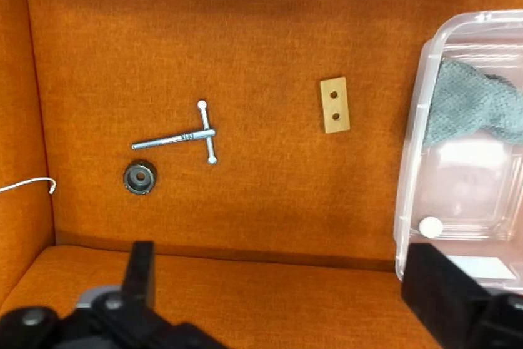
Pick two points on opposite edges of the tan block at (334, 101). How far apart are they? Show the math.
Physical size ≈ 9.0 cm
Opposite edges: (332, 78), (337, 132)
Size in the image = √((337 − 332)² + (132 − 78)²) = 54 px
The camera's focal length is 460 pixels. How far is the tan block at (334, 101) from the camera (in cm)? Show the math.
Distance = focal length × physical size ÷ size in the image = 460 × 9.0 ÷ 54 = 76.7 cm
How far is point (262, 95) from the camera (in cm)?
79.0
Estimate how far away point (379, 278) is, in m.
0.843
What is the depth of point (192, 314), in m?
0.748
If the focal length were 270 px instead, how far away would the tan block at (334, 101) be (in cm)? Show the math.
Distance = focal length × physical size ÷ size in the image = 270 × 9.0 ÷ 54 = 45.0 cm
